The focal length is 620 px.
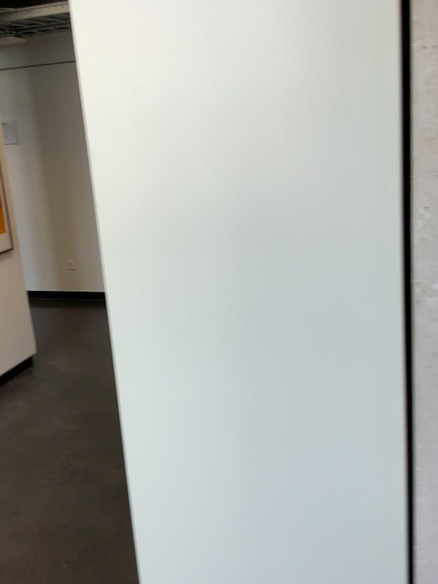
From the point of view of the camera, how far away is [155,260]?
104cm

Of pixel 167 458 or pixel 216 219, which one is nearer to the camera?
pixel 216 219

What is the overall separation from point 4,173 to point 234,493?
340 cm

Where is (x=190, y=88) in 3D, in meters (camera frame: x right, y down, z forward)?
(-0.04, -0.31, 0.94)

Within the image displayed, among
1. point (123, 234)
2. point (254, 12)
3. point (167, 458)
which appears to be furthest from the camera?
point (167, 458)

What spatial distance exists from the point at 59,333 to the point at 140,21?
4.16 metres

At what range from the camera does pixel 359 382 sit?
39.1 inches

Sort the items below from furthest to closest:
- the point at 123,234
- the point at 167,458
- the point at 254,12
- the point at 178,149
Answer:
the point at 167,458, the point at 123,234, the point at 178,149, the point at 254,12

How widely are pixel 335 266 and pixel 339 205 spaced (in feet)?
0.31

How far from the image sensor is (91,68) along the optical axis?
98 cm

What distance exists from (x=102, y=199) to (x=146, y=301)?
190 mm

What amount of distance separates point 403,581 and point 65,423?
8.80 ft

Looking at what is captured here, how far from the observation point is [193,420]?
111cm

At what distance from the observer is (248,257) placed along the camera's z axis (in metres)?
0.99

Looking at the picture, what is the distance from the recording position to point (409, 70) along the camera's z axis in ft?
2.40

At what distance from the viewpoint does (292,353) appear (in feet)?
3.33

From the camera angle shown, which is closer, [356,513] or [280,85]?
[280,85]

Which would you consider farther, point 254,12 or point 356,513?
point 356,513

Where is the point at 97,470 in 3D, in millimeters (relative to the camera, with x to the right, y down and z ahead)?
(-576, 841, 2984)

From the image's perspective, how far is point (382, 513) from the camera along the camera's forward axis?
104 cm

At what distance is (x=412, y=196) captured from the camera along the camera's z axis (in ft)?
2.53

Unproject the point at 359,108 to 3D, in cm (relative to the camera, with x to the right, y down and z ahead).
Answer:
(20, -26, 87)

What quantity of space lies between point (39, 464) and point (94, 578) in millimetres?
904
